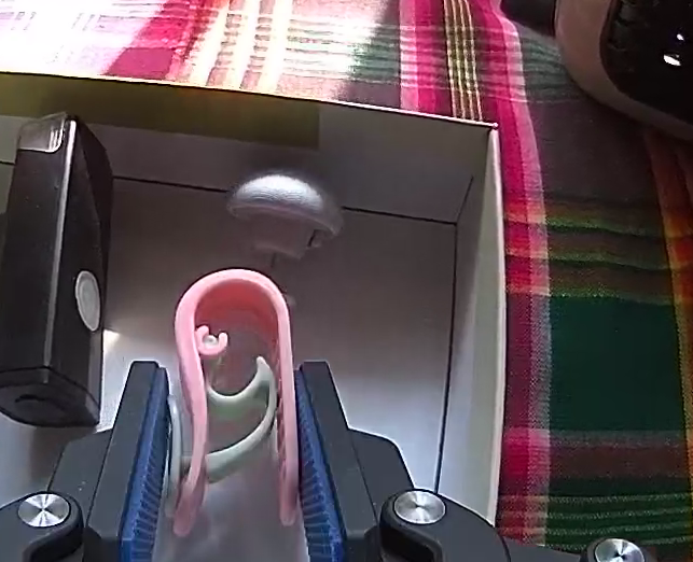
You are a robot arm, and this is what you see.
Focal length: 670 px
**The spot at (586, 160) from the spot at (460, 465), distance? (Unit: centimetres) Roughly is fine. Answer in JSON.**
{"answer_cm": 10}

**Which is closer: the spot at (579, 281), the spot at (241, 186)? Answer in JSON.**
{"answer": "spot at (241, 186)"}

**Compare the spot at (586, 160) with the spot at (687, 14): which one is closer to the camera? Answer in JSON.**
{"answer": "spot at (687, 14)"}

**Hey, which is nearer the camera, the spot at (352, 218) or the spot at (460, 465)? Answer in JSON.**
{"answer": "spot at (460, 465)"}

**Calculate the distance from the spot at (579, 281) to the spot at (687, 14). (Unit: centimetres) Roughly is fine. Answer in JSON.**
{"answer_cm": 7}

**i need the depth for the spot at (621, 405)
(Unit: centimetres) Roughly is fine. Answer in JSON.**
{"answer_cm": 14}

